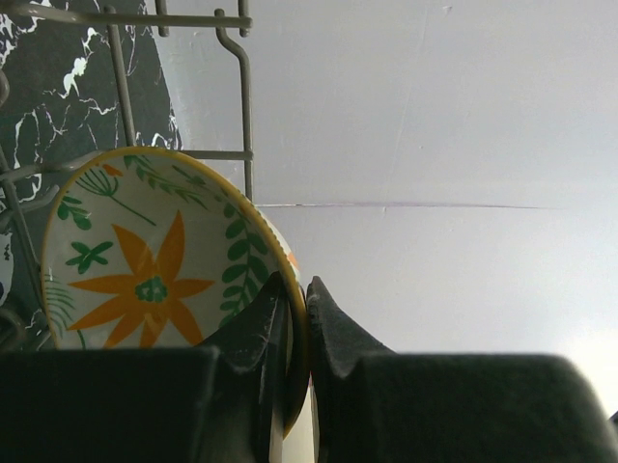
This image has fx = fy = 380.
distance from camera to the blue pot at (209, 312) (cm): no blue pot visible
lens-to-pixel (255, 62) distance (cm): 35.5
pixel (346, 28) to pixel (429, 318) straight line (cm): 53.3
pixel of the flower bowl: (135, 280)
